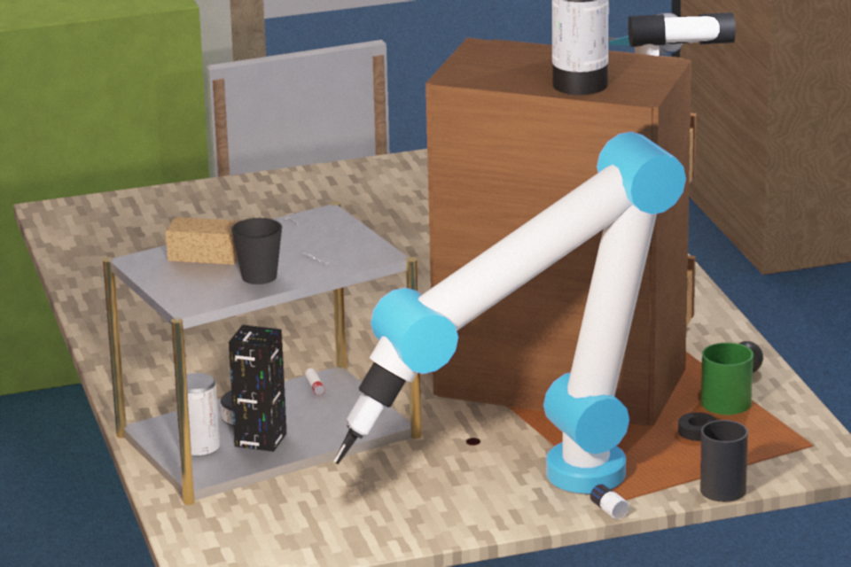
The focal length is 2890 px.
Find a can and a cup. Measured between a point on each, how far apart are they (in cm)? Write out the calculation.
Can: at (202, 414), depth ≈ 462.3 cm
Cup: at (257, 249), depth ≈ 449.3 cm
Offset in the image plane ≈ 27.9 cm
Depth offset = 462.3 - 449.3 = 13.0 cm
Total distance = √(offset in the image plane² + depth offset²) = √(27.9² + 13.0²) = 30.8 cm
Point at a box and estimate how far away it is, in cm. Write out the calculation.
Location: (257, 387)
Edge pixels: (254, 326), (260, 449)
Apparent span = √((260 - 254)² + (449 - 326)²) = 123 px
True span ≈ 20.3 cm
Distance = focal length · true span / apparent span = 2890 · 20.3 / 123 = 477.0 cm
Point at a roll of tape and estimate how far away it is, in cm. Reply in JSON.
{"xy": [693, 424], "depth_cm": 473.8}
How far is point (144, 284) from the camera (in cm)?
453.8
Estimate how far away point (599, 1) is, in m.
4.50
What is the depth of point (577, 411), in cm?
449.6
